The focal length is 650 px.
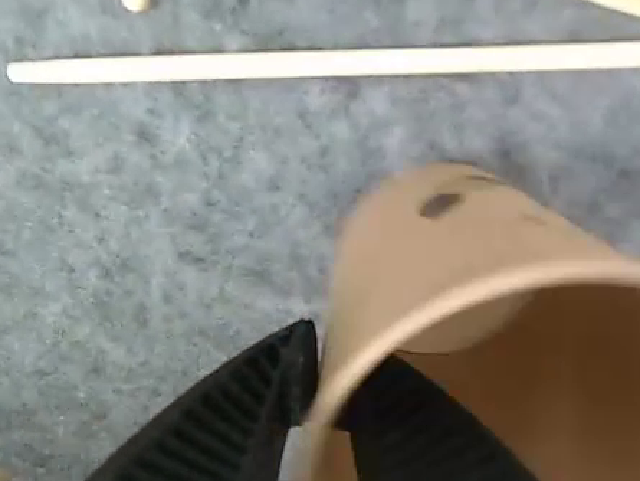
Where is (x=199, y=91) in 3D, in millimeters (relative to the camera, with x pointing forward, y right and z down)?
(160, -29, -36)

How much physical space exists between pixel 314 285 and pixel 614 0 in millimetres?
104

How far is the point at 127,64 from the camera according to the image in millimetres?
157

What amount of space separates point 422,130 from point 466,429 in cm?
8.5

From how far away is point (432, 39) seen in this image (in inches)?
6.07

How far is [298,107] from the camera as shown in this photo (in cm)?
16.1

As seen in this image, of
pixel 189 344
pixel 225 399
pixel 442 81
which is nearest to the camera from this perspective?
pixel 225 399

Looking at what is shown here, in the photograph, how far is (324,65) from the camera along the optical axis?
15.5 centimetres

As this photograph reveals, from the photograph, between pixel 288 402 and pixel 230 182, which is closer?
pixel 288 402

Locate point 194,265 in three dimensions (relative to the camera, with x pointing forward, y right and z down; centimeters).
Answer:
(18.1, -3.4, 0.7)

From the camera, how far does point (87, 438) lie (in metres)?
0.207

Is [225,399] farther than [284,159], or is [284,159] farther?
[284,159]

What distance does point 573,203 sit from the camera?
0.172m

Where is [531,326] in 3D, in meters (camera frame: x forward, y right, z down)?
(0.180, 0.059, 0.024)

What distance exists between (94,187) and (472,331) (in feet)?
0.364

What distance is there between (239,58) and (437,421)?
9.6 centimetres

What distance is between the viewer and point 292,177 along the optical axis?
169mm

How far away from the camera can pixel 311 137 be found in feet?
0.540

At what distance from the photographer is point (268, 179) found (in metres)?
0.170

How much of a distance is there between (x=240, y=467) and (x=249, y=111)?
93 mm

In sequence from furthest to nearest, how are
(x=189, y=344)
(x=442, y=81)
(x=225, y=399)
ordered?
(x=189, y=344) → (x=442, y=81) → (x=225, y=399)

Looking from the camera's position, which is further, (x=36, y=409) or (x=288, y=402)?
(x=36, y=409)
